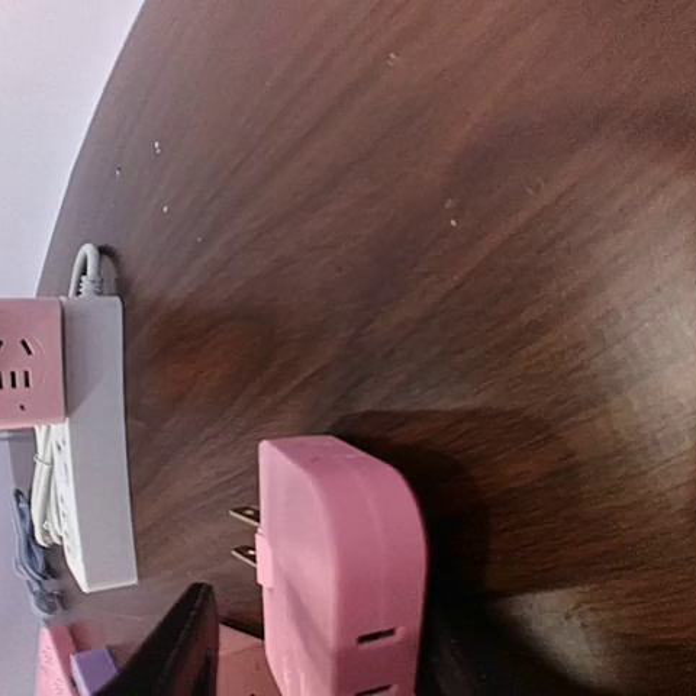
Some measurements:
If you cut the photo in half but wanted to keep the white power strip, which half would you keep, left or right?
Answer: Left.
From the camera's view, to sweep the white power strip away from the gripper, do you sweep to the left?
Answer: Yes.
